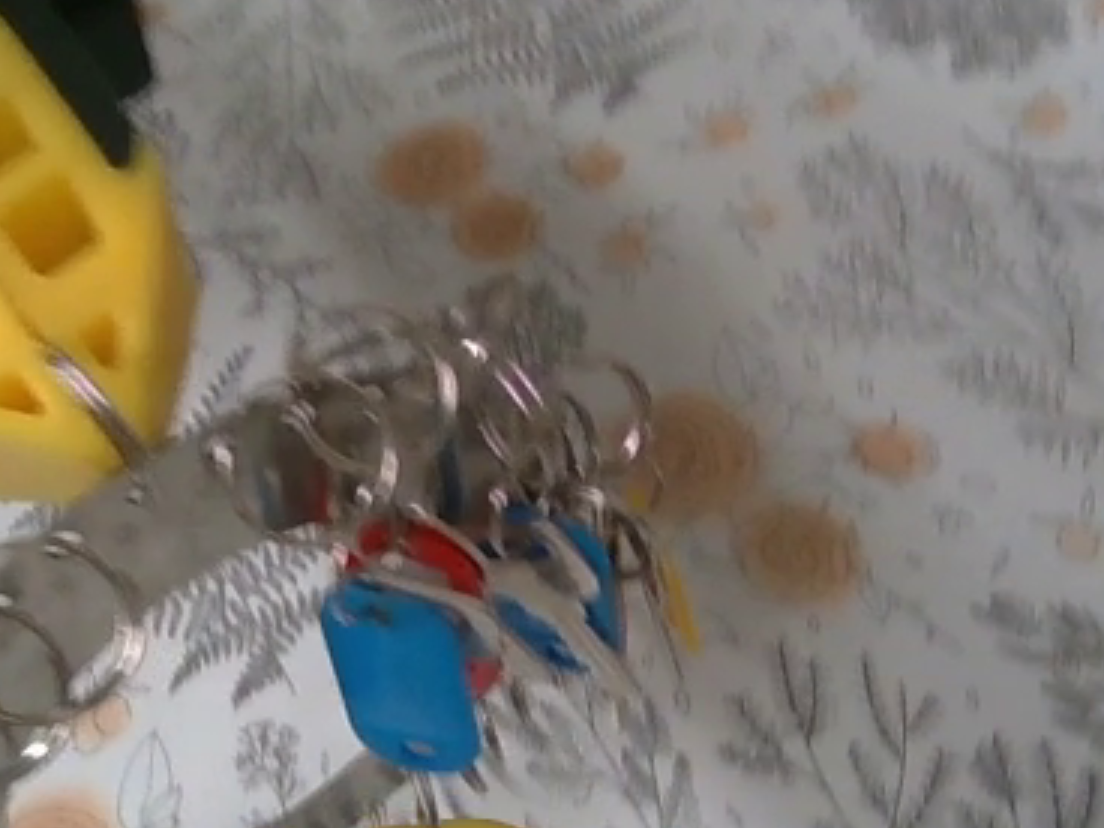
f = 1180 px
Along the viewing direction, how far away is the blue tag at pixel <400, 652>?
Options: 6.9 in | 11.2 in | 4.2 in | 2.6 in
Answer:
6.9 in
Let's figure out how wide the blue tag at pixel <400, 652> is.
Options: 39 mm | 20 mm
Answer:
20 mm
